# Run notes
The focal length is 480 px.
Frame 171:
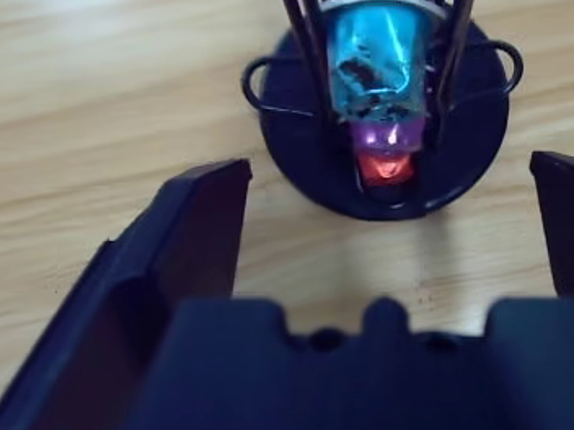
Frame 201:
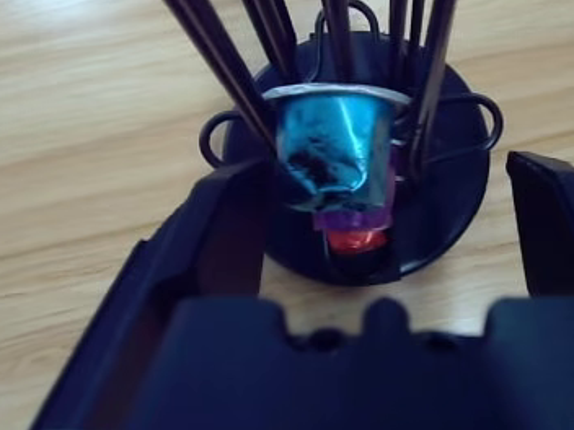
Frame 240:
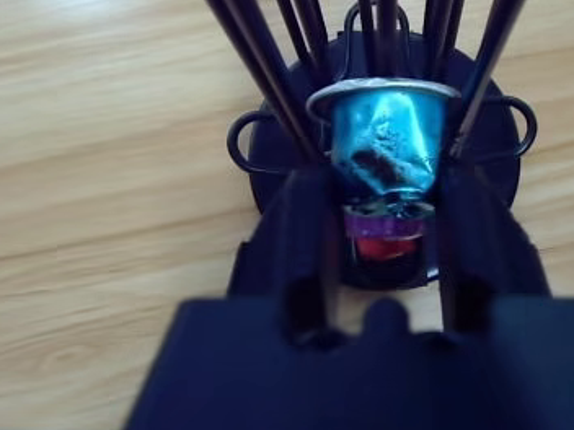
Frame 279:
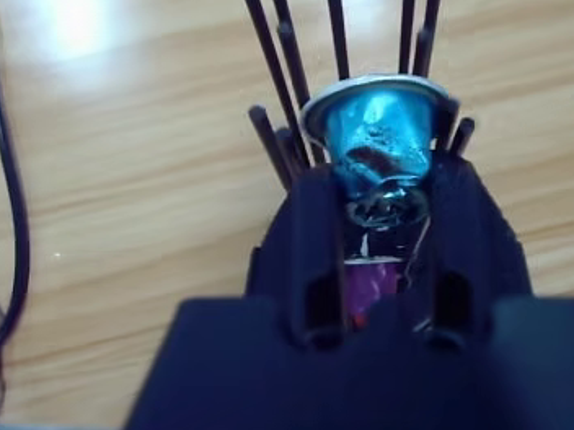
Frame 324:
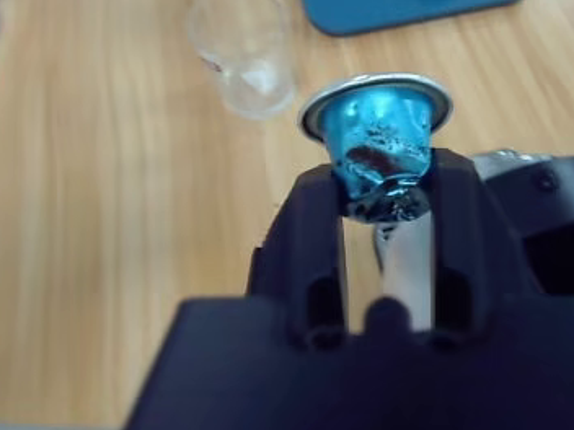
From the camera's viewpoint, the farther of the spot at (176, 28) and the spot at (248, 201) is the spot at (176, 28).
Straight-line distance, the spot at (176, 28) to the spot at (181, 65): 4.6 cm.
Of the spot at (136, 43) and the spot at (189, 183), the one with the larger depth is the spot at (136, 43).
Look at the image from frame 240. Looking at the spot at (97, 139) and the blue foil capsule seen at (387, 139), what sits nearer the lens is the blue foil capsule seen at (387, 139).
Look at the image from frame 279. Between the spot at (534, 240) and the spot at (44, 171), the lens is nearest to the spot at (534, 240).
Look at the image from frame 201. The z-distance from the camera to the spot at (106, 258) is 21.4 cm.
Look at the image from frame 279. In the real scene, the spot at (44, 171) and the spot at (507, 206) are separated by 30.5 cm, point to point.
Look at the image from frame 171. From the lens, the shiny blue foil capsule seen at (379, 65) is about 11.1 cm away.
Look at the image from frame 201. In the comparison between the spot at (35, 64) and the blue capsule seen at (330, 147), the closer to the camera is the blue capsule seen at (330, 147).
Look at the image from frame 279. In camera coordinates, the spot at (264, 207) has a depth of 32.0 cm.
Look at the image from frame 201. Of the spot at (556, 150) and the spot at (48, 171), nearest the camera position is the spot at (556, 150).
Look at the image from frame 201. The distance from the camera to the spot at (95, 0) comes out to 24.1 cm.
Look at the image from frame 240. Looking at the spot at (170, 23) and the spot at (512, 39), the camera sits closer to the spot at (512, 39).
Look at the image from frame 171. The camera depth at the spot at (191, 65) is 23.5 cm.
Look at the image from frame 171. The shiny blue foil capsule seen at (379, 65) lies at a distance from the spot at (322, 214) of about 10.4 cm.
